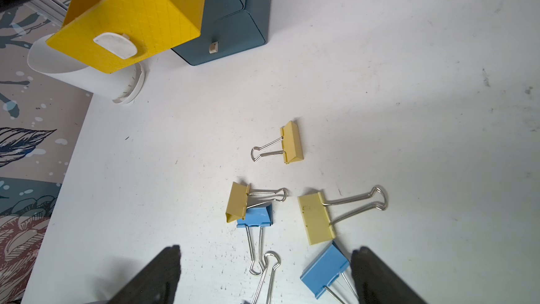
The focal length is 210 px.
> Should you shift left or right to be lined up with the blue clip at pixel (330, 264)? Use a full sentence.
The blue clip at pixel (330, 264) is positioned to the gripper's right.
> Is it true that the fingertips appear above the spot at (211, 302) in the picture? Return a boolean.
True.
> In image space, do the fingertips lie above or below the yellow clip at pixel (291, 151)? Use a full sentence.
The fingertips appear below the yellow clip at pixel (291, 151) in the picture.
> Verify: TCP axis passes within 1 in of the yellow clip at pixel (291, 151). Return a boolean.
false
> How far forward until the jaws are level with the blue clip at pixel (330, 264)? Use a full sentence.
For the fingertips to be even with the blue clip at pixel (330, 264), the arm must advance 8.2 cm.
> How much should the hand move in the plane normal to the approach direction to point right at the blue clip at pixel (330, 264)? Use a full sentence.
The alignment correction needed for the blue clip at pixel (330, 264) in the gripper's frame is 7.0 cm to the right and 12.6 cm down.
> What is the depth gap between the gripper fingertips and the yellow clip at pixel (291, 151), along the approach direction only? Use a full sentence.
Depth-wise, along the approach, the yellow clip at pixel (291, 151) lies in front of the fingers by 18.8 cm.
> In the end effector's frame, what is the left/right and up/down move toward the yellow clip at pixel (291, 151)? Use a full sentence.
The alignment correction needed for the yellow clip at pixel (291, 151) in the end effector's frame is 3.6 cm to the right and 5.7 cm down.
